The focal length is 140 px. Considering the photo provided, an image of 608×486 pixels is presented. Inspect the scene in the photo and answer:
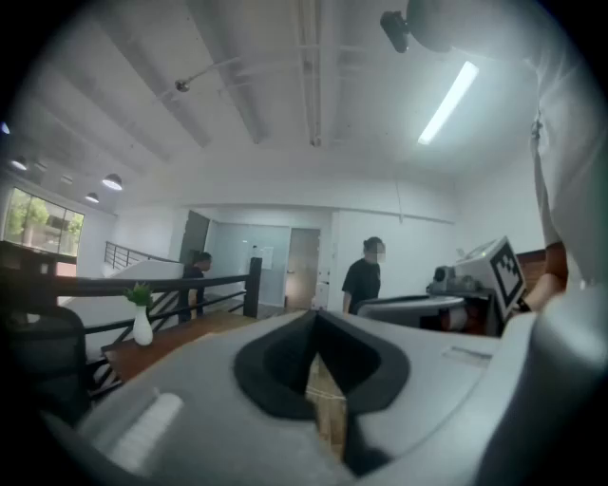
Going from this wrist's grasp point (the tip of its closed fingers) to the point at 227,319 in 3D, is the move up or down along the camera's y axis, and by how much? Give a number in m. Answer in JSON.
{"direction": "down", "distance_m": 0.612}

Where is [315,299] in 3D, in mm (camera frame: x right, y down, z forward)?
(130, 1514, 3429)

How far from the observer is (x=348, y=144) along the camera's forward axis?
2460mm

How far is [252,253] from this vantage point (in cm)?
434.2

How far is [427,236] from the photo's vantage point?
217.7cm

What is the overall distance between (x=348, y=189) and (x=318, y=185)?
51.0cm

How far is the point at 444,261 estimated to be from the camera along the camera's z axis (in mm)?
2080

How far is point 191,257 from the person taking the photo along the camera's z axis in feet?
7.567

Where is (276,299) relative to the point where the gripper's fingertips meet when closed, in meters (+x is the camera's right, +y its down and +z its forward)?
(-1.036, 1.789, 4.007)

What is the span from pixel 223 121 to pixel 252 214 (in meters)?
2.765

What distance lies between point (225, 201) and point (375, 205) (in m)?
2.698

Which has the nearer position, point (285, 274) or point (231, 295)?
point (231, 295)

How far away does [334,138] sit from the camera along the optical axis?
2.360 metres

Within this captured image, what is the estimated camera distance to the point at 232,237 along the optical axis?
14.563ft

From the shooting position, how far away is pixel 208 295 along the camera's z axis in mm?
3727

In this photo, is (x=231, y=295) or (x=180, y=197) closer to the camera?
(x=231, y=295)

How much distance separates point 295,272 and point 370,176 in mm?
3294

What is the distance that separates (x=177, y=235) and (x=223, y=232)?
166.9 cm

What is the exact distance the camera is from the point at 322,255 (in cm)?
426.4

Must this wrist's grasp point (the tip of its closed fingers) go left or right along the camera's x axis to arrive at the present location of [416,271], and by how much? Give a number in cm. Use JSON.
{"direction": "right", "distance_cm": 179.4}

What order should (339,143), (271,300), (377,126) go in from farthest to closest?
(271,300) > (339,143) > (377,126)

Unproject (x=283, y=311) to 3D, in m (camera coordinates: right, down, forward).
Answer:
(-0.746, 2.004, 3.662)

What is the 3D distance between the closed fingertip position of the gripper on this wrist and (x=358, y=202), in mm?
2412

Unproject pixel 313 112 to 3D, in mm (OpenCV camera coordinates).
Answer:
(34, -1921, 1750)

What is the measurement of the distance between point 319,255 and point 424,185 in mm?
3236

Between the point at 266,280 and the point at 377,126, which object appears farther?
the point at 266,280

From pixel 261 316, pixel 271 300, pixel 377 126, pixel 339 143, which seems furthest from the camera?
pixel 271 300
